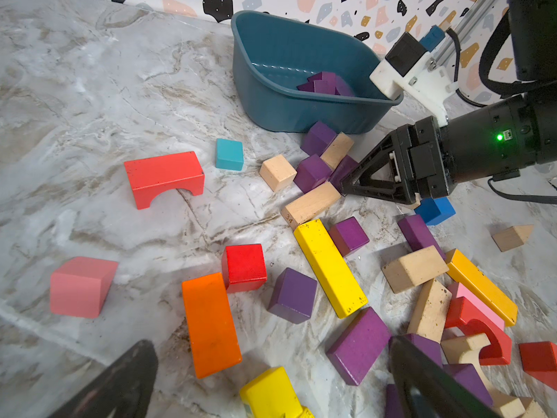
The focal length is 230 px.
Prompt: How long would a straight line from the orange block seen at (211, 326) to the spot at (60, 159) be? Tell me briefly.
Response: The distance is about 0.190 meters.

Prompt: How far from the camera would you say the orange block seen at (211, 326) is? Tell me briefly.
Response: 0.154 meters.

Prompt: From the camera, how far is the spot at (179, 17)? Tell me briefly.
Response: Approximately 0.373 meters.

Prompt: How far does the spot at (65, 144) lie from the point of view of this shot? Tell me briefly.
Response: The camera is 0.209 meters from the spot at (65, 144).

Prompt: Depth reading at the spot at (477, 35)? Tell me briefly.
Response: It's about 0.624 meters away.

Prompt: How much more remote from the camera is the spot at (419, 295) than the spot at (60, 159)? Tell me briefly.
Response: Just about 0.054 meters.

Prompt: Tell me how far into the scene the spot at (431, 95) sits, measured from the camera. Tell me briefly.
Response: 0.224 meters, roughly.

Prompt: How far is the spot at (93, 337) from me, looking through this camera? Tell me briefly.
Response: Maybe 0.150 meters.

